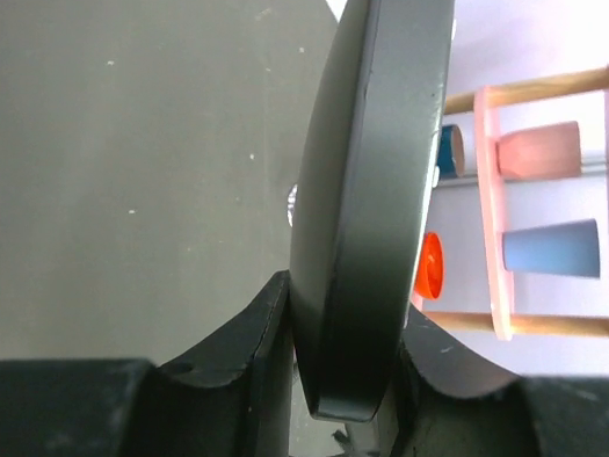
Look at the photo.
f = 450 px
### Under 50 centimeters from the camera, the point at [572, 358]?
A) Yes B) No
B

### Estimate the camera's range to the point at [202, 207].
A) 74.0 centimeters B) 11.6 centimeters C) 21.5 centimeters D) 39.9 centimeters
D

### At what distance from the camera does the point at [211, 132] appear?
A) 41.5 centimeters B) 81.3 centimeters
A

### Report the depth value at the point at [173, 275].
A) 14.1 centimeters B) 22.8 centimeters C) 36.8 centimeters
C

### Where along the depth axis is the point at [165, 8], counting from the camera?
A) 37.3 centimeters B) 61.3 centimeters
A

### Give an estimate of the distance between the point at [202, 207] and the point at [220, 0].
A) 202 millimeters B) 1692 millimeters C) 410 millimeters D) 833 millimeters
A

